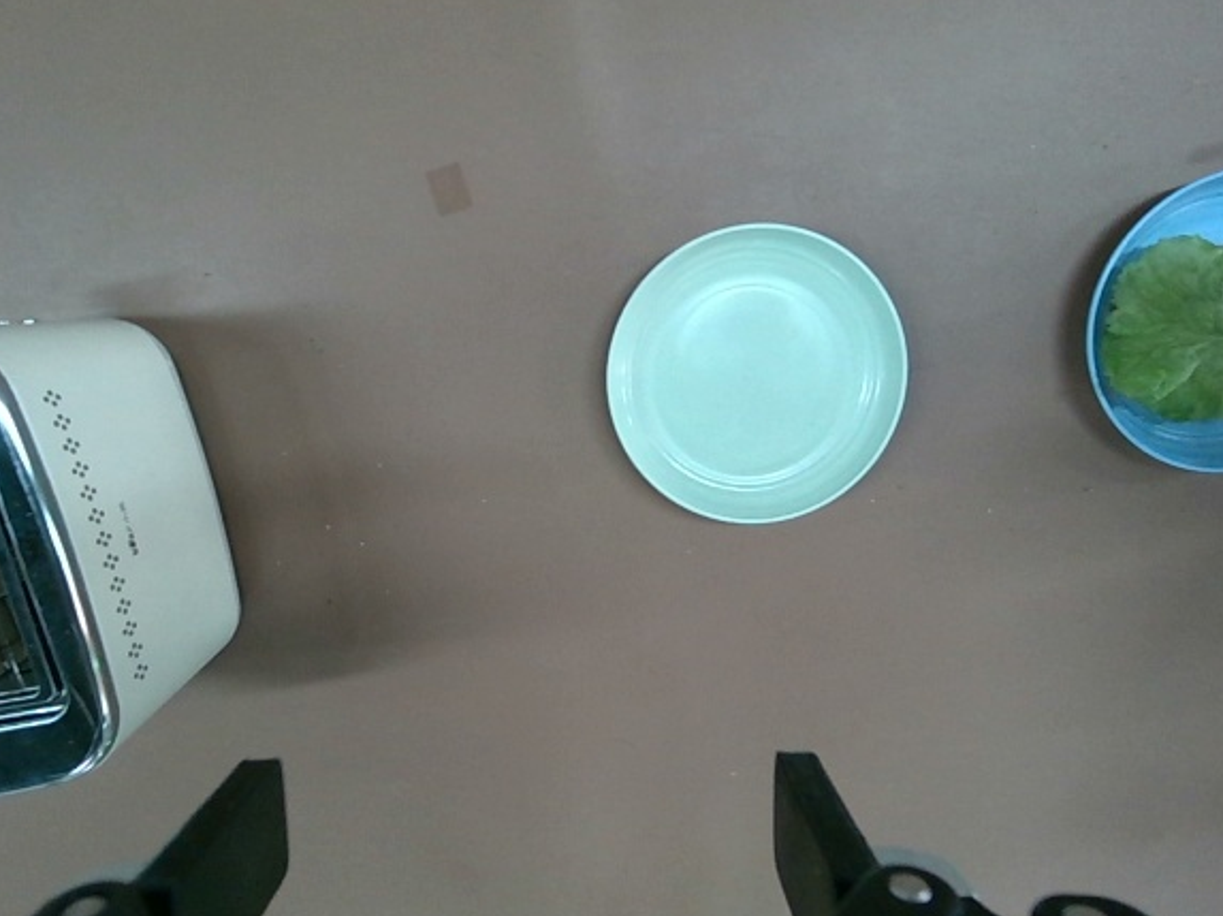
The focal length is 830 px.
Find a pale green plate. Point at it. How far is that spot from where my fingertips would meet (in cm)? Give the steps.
Where the fingertips would meet: pixel (535, 774), depth ~ 16.4 cm
Pale green plate: pixel (756, 370), depth ~ 56.2 cm
Ahead = object depth - fingertip depth = 56.2 - 16.4 = 39.8 cm
Right of the fingertips ~ 12.5 cm
Down from the fingertips ~ -12.4 cm
Distance = sqrt(ahead**2 + right**2 + down**2) = sqrt(39.8**2 + 12.5**2 + (-12.4)**2) = 43.5 cm
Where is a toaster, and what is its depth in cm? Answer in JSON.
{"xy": [114, 539], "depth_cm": 45.4}
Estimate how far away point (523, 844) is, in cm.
64.6
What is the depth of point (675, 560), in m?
0.597
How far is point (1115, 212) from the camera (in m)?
0.546
